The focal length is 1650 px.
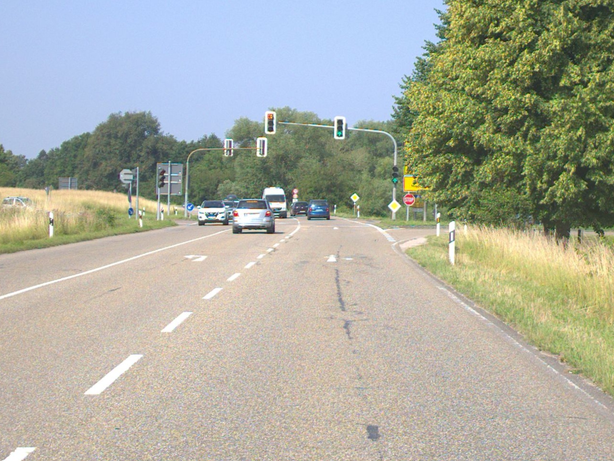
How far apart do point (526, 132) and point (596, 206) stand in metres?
3.12

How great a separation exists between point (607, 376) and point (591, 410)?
7.07 ft

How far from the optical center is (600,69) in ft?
166

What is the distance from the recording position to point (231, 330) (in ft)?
61.5

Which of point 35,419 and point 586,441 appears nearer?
point 586,441

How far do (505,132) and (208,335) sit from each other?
33105mm

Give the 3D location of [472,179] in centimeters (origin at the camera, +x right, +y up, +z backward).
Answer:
(521, 160, -5186)

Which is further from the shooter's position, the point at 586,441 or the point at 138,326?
the point at 138,326

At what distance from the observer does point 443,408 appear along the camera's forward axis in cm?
1204

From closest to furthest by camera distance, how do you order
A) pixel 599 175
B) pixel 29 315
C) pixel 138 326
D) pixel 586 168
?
pixel 138 326 → pixel 29 315 → pixel 586 168 → pixel 599 175

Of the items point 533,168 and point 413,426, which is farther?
point 533,168

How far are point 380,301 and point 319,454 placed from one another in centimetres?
1426

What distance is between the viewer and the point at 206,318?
20205 millimetres

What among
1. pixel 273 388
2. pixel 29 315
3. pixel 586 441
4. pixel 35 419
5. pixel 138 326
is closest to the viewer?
pixel 586 441

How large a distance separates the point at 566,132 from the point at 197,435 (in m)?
40.4

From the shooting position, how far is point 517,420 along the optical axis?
1134cm

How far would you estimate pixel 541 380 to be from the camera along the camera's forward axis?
13911 millimetres

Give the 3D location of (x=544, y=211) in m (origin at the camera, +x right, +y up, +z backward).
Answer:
(7.21, 0.59, -49.97)

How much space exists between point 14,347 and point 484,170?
36908 mm

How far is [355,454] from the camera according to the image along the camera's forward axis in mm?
9767

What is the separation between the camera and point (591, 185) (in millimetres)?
49062

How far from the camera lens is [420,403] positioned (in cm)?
1231

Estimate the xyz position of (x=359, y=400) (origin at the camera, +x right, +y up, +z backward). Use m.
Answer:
(0.40, -1.27, -12.44)
